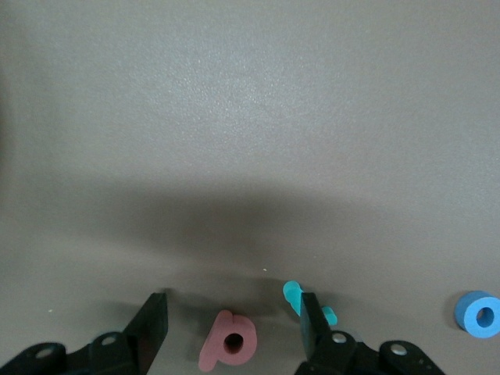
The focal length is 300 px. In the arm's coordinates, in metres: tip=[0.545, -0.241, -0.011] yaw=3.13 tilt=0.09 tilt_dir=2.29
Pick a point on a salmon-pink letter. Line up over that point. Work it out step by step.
Salmon-pink letter: at (230, 341)
Going straight down, the gripper lands at: (233, 305)
Gap right in the picture ≈ -0.003 m
Gap up in the picture ≈ -0.020 m
Picture right, in the arm's axes = (cos(yaw), sin(yaw)) = (cos(3.13), sin(3.13)) = (-1.000, 0.012)
Picture up, in the arm's axes = (-sin(yaw), cos(yaw)) = (-0.012, -1.000)
Move = gap right * picture right + gap up * picture up = -0.003 * (-1.000, 0.012) + (-0.020) * (-0.012, -1.000) = (0.003, 0.020) m
Goal = tip + move = (0.545, -0.241) + (0.003, 0.020) = (0.548, -0.221) m
Length of the move = sqrt(0.003^2 + 0.020^2) = 0.02022 m
Already lined up (within 0.02 m)? 0.02022 >= 0.02, so no
